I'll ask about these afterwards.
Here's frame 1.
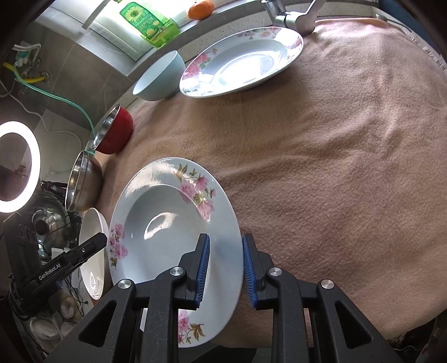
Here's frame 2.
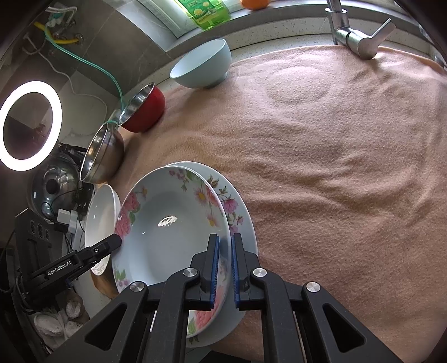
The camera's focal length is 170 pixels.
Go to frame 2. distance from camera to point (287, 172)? 14.9 cm.
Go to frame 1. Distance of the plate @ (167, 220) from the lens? 18.0 cm.
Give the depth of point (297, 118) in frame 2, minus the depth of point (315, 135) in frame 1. 2.6 cm.
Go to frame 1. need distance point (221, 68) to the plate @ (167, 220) 23.5 cm.
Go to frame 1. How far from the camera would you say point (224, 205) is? 12.7 cm.
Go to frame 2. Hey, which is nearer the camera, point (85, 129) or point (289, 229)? Point (289, 229).
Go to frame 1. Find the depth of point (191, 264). 8.4 cm.
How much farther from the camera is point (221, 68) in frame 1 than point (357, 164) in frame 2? 10.1 cm.
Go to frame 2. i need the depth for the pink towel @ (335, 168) 12.8 cm.
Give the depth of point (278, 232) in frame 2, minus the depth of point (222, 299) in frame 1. 2.8 cm.
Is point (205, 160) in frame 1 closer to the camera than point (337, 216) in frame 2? No.
